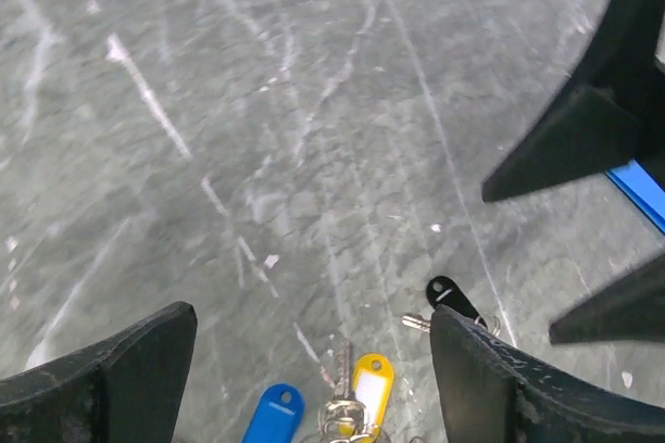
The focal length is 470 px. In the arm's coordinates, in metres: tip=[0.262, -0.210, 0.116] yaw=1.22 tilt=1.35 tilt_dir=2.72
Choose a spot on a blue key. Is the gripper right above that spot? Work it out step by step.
Blue key: pixel (272, 427)
Spot straight below the gripper: (258, 376)
Offset right in the image ≈ 0.008 m
Offset up in the image ≈ -0.025 m
Image right, in the arm's axes = (cos(yaw), sin(yaw)) = (cos(1.22), sin(1.22)) = (0.344, 0.939)
Image up, in the arm's axes = (-sin(yaw), cos(yaw)) = (-0.939, 0.344)
Move = offset right × image right + offset up × image up = 0.008 × (0.344, 0.939) + (-0.025) × (-0.939, 0.344) = (0.026, -0.001) m
Goal = tip + move = (0.262, -0.210) + (0.026, -0.001) = (0.288, -0.211) m
Distance to move = √(0.026² + (-0.001)²) = 0.026 m
Lined up (within 0.02 m)? 0.026 ≥ 0.02, so no
